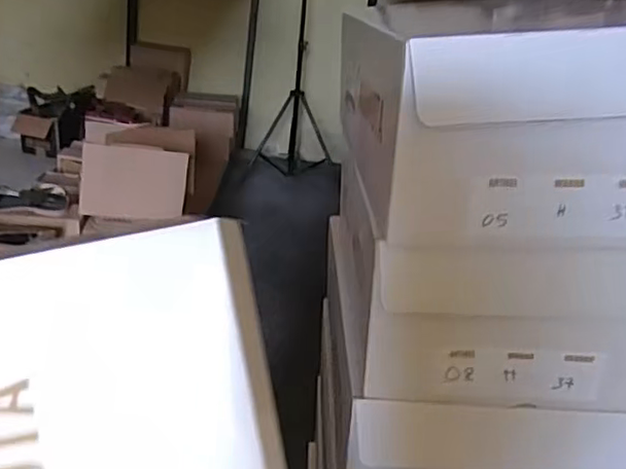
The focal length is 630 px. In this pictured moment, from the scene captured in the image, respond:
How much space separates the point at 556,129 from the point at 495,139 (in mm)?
26

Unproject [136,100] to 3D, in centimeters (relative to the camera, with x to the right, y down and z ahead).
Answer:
(-71.4, -54.4, 252.7)

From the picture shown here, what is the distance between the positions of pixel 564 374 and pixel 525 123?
0.137 metres

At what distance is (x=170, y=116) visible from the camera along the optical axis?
2590mm

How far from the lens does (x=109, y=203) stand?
159.5 cm

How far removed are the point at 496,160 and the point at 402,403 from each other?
0.450 feet

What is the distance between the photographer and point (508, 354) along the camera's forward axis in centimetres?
32.7

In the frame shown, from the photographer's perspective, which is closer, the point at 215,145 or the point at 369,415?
the point at 369,415

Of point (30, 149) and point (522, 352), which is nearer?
point (522, 352)

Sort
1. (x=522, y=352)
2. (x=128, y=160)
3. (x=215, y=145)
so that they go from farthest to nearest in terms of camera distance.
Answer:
(x=215, y=145), (x=128, y=160), (x=522, y=352)

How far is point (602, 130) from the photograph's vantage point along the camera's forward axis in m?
0.280

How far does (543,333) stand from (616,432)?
0.078 meters

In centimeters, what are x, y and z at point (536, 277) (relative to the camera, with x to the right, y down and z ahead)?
(10.6, 2.0, 30.8)

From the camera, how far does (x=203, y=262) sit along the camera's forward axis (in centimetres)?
20.2

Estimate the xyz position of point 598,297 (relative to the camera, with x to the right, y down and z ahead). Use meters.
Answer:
(0.136, 0.030, 0.313)

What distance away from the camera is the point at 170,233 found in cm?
20.2

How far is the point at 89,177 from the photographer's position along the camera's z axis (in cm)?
157.7

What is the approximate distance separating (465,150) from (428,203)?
2.8cm

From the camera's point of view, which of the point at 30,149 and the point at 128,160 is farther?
the point at 30,149

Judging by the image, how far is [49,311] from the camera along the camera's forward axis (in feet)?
0.677

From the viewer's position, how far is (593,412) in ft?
1.129

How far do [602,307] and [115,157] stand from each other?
143.0 centimetres

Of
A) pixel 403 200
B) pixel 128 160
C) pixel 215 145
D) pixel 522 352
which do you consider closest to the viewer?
pixel 403 200
